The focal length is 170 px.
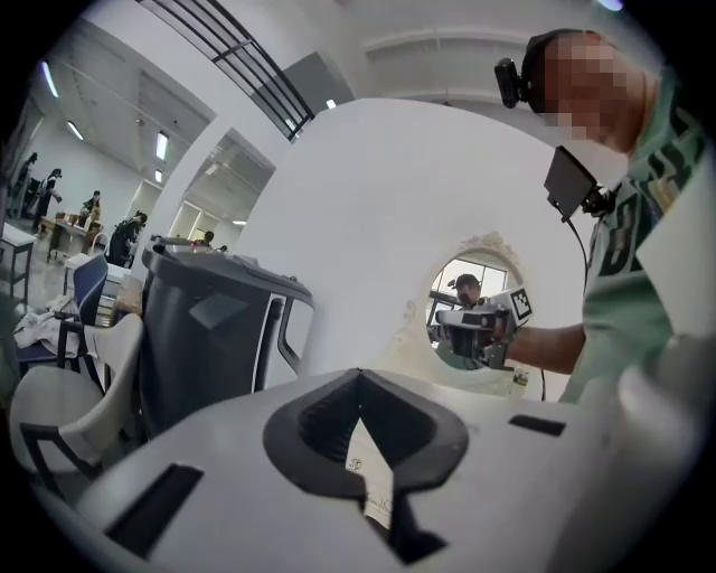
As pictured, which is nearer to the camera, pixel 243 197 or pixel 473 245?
pixel 473 245

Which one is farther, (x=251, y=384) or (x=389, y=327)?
(x=389, y=327)

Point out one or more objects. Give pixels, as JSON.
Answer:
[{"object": "mirror", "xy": [493, 276]}]

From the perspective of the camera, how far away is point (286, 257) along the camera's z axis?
4.154ft

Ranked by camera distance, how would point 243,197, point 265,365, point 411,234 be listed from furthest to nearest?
1. point 243,197
2. point 411,234
3. point 265,365

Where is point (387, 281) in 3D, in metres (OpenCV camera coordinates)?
(0.158, -0.034, 0.868)

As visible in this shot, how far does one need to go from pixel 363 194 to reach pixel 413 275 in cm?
69.5

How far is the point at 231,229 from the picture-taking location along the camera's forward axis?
463.3cm

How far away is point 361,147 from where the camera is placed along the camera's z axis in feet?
4.102

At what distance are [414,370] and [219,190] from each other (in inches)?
209.06

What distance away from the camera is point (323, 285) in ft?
3.418

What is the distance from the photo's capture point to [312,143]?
5.422ft

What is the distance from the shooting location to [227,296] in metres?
0.404

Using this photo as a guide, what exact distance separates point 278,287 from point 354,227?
0.658 metres

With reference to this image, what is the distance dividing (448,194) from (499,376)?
96.5cm

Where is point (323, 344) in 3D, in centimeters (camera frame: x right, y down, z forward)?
(-19.4, 32.8, 94.6)

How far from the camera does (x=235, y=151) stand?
164.3 cm

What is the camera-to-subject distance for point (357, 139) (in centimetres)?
131.4
